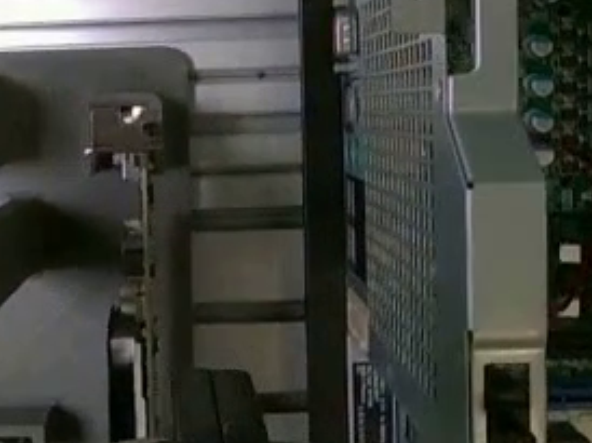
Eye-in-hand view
Determine the distance from pixel x=366, y=333 to the gpu at pixel x=141, y=264.
Options: 277 mm | 495 mm | 87 mm | 155 mm
87 mm
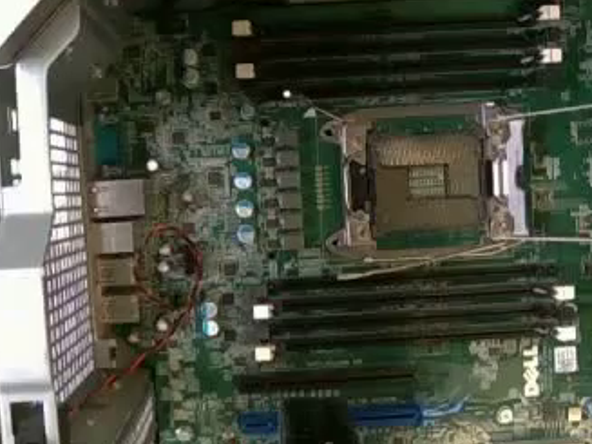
Determine the distance from pixel x=420, y=84 to pixel x=428, y=383.
Options: 727 mm | 430 mm | 150 mm | 254 mm
150 mm
